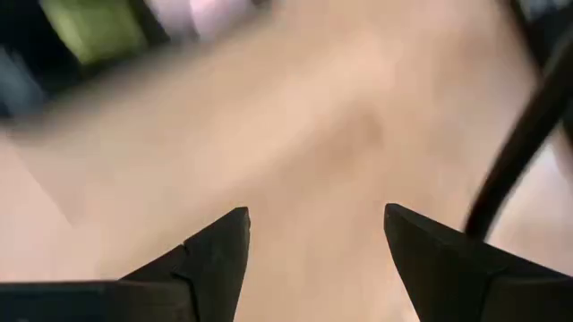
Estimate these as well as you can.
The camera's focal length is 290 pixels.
Q1. Tell me how far into the scene the spot at pixel (x=139, y=258) sits, measured from the camera. Answer in millimetres. Digits only.
A1. 195

Q2. what depth is the spot at pixel (x=208, y=89) at
Answer in millimetres. Digits only.
A2. 228

Q3. In this picture, how far from the camera is the spot at pixel (x=159, y=63), in millimetres? Digits only.
A3. 213

Q4. From this vantage point, how far off is the spot at pixel (x=113, y=96), in millimetres? Digits only.
A4. 201

Q5. I'd like to know how much farther the spot at pixel (x=263, y=76) is than the spot at pixel (x=106, y=163) from where the camera is. Answer in millimetres. Digits only.
A5. 52

